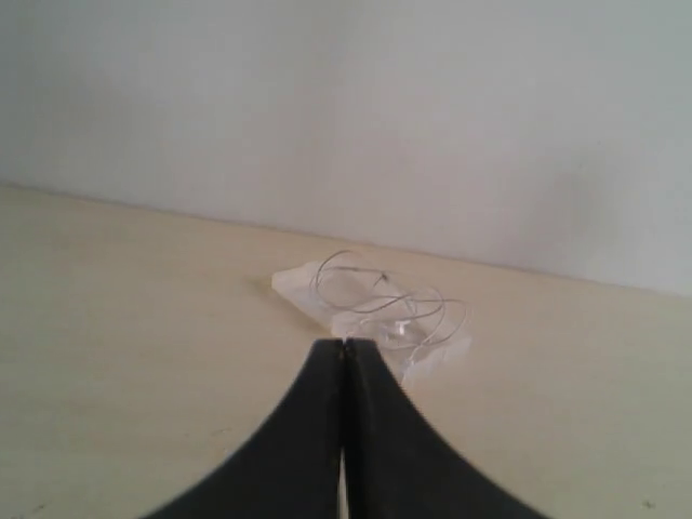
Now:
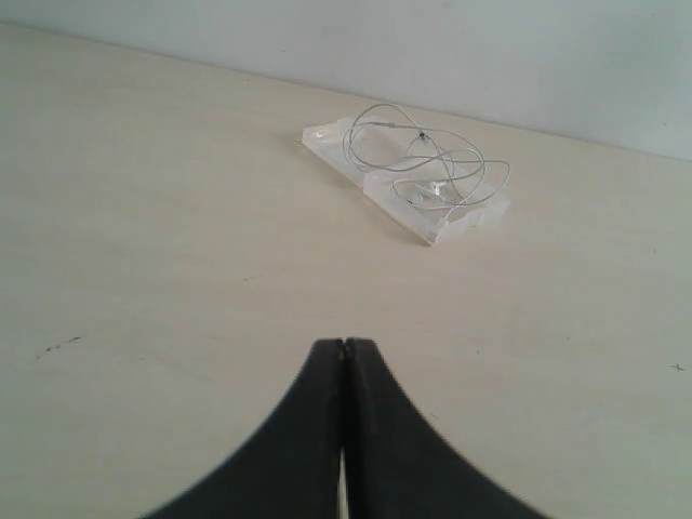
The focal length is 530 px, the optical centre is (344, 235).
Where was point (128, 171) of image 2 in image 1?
[100, 324]
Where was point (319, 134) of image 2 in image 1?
[287, 278]
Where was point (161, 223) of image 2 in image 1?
[131, 377]
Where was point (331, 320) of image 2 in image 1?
hidden
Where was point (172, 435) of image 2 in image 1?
out of view
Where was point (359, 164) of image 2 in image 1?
[326, 307]
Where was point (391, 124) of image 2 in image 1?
[356, 266]
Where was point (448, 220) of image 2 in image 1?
[413, 359]
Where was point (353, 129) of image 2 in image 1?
[319, 273]
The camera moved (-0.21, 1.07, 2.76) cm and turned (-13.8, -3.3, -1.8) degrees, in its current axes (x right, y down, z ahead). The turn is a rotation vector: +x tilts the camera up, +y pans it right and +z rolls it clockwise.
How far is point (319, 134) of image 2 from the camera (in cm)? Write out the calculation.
Match in image 1: (287, 278)
Lens distortion: small
With the camera's turn undone = (287, 278) rotated by (13.8, 3.3, 1.8) degrees = (318, 148)
Shift in y = 148 − 134 = 14 px
Pixels from centre = 148 − 235 = -87 px
Depth = (focal length × move down − pixels from centre × move ahead) / shift = (530 × 1.07 − (-87) × 2.76) / 14 = (567.1 − (-240.12)) / 14 = 807.22 / 14 = 57.7 cm
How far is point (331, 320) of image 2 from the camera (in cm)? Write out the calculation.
Match in image 1: hidden, so can't triangulate
Depth by eye ≈ 35.9 cm
